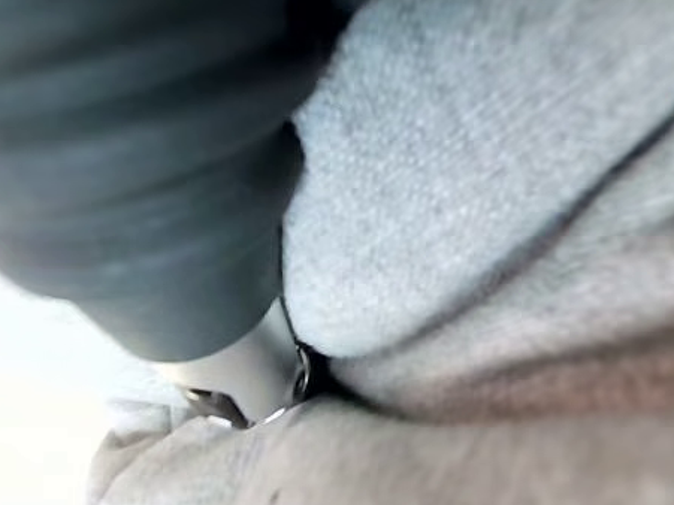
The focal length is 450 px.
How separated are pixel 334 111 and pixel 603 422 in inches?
1.99

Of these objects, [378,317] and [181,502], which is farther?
[181,502]

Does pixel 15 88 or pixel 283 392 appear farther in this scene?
pixel 283 392

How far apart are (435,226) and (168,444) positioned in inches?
3.33

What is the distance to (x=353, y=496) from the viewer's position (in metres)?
0.07

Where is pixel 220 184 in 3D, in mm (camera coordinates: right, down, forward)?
(-13, -8, 52)

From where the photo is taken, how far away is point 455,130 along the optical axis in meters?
0.05

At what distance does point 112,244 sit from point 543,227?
5.3 cm

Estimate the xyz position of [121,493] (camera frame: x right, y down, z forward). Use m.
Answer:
(-0.049, 0.055, 0.109)

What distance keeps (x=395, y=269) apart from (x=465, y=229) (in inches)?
0.46

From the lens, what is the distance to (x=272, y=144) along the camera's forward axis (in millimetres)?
55

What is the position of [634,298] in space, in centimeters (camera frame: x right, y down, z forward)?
(3.6, 0.6, 5.3)

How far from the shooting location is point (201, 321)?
67mm

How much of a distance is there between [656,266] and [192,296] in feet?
0.19

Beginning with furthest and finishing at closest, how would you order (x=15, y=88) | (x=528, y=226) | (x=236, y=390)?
(x=236, y=390) > (x=528, y=226) > (x=15, y=88)

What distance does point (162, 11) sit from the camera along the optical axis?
0.116 feet

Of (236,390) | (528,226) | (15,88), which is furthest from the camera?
(236,390)

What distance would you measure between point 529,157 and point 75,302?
0.06 meters

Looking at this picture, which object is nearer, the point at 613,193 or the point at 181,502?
the point at 613,193

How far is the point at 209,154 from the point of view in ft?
0.15

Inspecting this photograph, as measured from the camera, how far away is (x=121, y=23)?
3.5 cm

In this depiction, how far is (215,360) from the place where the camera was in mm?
74

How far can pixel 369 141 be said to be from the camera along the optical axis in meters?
0.06
